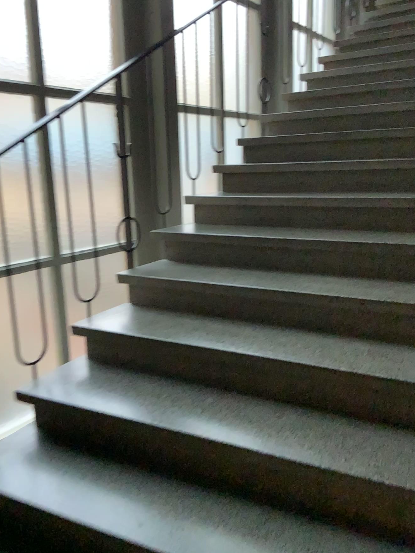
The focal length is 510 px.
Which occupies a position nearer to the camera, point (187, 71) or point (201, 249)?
point (201, 249)

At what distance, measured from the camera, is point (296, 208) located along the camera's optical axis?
2570mm

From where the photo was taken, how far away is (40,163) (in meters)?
2.54

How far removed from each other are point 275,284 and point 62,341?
910 millimetres

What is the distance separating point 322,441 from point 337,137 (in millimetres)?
1995

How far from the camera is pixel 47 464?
1682 millimetres

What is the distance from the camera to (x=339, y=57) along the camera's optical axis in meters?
4.12

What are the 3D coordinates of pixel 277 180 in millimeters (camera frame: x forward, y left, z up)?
(2855, -397, 543)

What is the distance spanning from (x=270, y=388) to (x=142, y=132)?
165 centimetres

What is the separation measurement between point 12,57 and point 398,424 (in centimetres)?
223

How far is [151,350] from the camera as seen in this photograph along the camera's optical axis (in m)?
1.94

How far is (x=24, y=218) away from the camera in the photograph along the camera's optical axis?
2193 millimetres

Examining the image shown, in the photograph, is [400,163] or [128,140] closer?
[400,163]

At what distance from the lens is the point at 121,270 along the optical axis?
2.85 m

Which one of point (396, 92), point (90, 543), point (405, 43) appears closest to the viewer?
point (90, 543)

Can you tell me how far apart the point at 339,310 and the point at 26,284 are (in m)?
1.27

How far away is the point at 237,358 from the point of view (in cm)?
178

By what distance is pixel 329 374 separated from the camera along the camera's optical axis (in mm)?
1640

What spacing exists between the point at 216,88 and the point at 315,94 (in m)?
0.76

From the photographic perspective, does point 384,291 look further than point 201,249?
No

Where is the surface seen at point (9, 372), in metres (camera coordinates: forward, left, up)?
(2.06, 0.80, -0.39)

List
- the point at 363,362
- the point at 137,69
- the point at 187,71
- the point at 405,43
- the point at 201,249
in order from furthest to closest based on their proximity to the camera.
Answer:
the point at 405,43, the point at 187,71, the point at 137,69, the point at 201,249, the point at 363,362

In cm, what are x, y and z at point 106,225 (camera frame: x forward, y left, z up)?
(301, 60, 30)
